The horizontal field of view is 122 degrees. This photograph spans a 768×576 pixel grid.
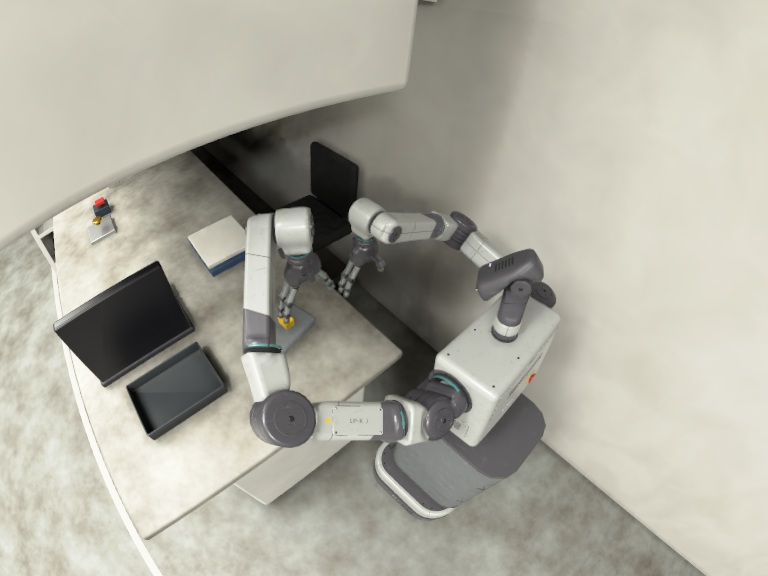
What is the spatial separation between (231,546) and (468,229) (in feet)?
5.988

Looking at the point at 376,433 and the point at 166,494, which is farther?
the point at 166,494

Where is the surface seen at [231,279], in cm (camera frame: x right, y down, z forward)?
(-64.0, -3.6, 142.5)

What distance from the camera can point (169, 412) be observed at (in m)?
1.007

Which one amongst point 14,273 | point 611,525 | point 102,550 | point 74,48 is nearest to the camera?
point 74,48

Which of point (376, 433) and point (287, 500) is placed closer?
point (376, 433)

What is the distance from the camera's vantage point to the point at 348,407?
642 mm

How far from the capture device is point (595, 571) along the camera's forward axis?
134.2cm

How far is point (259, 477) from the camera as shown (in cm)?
123.6

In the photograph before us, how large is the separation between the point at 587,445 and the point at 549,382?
472mm

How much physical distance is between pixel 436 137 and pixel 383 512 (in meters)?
1.821

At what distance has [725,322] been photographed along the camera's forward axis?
85.0 centimetres

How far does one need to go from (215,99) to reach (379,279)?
1960 mm

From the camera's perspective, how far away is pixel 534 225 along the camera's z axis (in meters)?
1.333

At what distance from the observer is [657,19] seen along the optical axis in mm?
607

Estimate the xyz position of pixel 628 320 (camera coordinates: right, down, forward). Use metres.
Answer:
(0.951, 0.126, 1.181)

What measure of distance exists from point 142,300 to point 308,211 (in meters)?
0.711

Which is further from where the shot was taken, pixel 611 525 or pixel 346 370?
pixel 611 525

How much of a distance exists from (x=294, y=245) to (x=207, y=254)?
0.938 meters

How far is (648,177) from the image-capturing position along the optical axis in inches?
35.24

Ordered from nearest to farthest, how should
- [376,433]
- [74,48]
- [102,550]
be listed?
1. [74,48]
2. [376,433]
3. [102,550]

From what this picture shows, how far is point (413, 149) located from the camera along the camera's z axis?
1604mm

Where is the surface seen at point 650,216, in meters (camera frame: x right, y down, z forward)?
(0.877, -0.235, 0.949)
